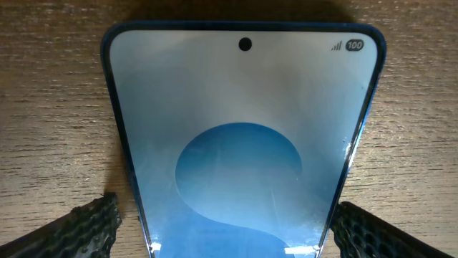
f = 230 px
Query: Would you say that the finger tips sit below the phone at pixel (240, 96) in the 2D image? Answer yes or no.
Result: yes
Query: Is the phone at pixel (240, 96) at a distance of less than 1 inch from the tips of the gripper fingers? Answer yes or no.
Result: no
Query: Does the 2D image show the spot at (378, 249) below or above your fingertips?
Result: below
